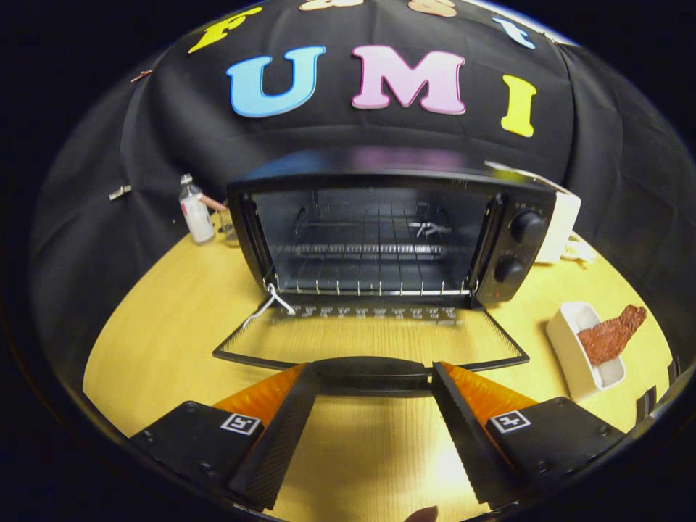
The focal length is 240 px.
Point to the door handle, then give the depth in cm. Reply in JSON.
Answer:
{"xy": [374, 371], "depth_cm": 14.0}

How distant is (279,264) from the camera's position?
29.1 cm

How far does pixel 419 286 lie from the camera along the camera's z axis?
29.5 centimetres

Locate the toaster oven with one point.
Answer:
(380,232)

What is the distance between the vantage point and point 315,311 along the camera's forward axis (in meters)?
0.30

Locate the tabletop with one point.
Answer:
[156, 326]

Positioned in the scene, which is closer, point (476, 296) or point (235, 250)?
point (476, 296)

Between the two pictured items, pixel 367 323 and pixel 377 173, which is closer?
pixel 377 173

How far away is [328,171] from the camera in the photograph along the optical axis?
19.0 centimetres

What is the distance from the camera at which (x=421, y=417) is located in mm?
172

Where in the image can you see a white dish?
(573, 355)

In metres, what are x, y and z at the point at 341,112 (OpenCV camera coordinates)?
(-0.035, -0.498, 0.567)

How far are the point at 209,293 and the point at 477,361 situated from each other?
411mm

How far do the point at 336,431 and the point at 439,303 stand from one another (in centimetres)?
21.5

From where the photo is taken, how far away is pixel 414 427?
0.16 metres

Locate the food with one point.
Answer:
(613, 335)

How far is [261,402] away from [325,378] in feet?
0.21

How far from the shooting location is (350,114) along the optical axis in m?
0.57

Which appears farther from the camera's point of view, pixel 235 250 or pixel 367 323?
pixel 235 250

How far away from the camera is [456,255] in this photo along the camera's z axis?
12.30 inches

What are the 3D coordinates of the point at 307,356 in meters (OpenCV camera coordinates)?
(-0.049, 0.122, 0.246)

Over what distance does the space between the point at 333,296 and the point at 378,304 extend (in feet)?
0.19
